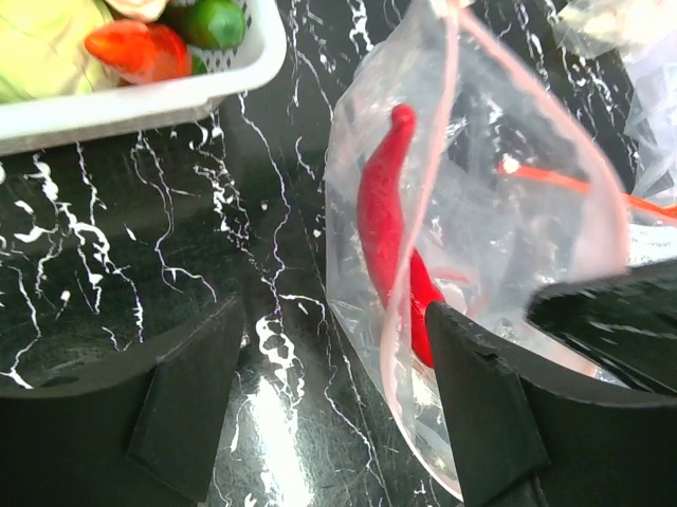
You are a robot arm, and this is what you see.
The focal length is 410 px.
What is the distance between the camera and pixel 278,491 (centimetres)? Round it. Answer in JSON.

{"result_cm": 30}

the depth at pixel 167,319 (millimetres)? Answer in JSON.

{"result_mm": 299}

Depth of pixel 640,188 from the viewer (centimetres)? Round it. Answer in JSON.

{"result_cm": 49}

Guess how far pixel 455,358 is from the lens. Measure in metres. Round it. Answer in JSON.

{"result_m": 0.11}

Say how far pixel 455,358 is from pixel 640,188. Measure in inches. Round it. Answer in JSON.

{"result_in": 20}

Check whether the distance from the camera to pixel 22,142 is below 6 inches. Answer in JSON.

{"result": false}

